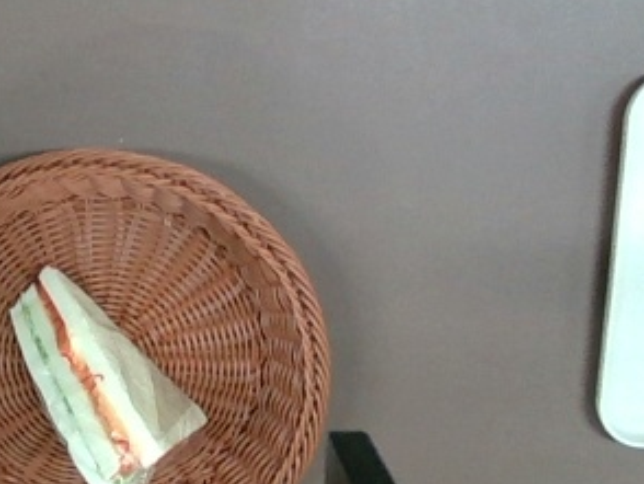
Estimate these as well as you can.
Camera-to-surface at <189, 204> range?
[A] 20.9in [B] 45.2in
A
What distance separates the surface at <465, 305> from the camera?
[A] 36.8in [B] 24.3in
B
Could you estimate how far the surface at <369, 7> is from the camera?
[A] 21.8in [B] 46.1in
A
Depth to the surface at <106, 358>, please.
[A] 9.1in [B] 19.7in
B
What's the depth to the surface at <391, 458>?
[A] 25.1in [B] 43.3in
A
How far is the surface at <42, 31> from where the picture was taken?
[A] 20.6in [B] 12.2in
A
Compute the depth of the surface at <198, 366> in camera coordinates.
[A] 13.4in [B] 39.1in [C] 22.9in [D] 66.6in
C
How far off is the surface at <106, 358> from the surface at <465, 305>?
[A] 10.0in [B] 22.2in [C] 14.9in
A
